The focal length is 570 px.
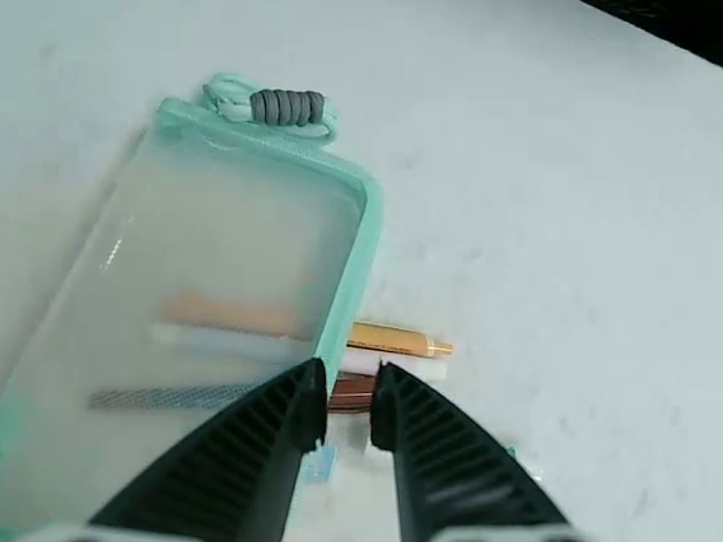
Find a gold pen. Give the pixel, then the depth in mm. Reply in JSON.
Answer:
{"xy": [397, 342], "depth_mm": 296}

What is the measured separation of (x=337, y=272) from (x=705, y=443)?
0.738 ft

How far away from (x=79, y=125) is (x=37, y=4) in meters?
0.090

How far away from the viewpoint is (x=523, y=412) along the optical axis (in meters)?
0.310

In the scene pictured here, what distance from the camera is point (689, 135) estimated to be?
0.391 meters

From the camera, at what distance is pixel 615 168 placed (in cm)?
37.2

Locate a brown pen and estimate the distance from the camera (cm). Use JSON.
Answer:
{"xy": [351, 391], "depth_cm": 28.3}

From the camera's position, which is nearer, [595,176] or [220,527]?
[220,527]

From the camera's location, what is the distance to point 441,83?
14.55 inches

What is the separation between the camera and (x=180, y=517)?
84mm

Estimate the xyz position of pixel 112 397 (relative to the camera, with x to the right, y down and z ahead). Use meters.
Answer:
(-0.118, 0.060, 0.272)

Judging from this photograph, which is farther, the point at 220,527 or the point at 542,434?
the point at 542,434

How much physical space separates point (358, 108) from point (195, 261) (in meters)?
0.137

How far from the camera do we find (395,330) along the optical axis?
30.1 centimetres

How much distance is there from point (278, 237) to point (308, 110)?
0.070m

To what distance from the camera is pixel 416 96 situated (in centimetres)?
36.3

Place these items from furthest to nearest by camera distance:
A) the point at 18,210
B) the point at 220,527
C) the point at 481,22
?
the point at 481,22 → the point at 18,210 → the point at 220,527

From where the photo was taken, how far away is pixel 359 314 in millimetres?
309

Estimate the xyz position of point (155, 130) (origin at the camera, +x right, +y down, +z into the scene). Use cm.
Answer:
(-11.6, -7.9, 32.6)
